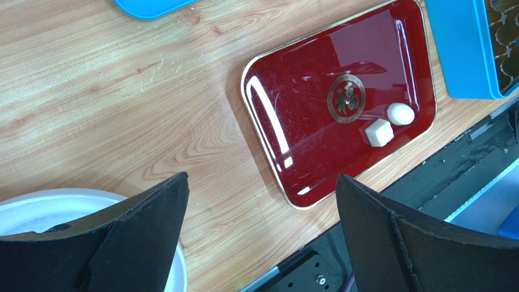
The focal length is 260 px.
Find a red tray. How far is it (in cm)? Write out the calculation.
Location: (366, 52)
Endpoints: (321, 29), (377, 163)
Size in the image = √((377 - 321)² + (163 - 29)²) = 145 px
Real size ≈ 16.6 cm
Distance from the camera = focal length · real size / size in the image = 260 · 16.6 / 145 = 29.8 cm
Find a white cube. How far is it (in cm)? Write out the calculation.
Location: (379, 131)
Endpoints: (369, 141), (390, 124)
Size in the image = √((390 - 369)² + (141 - 124)²) = 27 px
Real size ≈ 3.1 cm
Distance from the camera = focal length · real size / size in the image = 260 · 3.1 / 27 = 29.9 cm
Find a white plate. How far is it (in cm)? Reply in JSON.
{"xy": [38, 210], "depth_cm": 19.4}
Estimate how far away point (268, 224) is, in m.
0.29
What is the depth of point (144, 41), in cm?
21.5
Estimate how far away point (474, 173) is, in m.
0.43
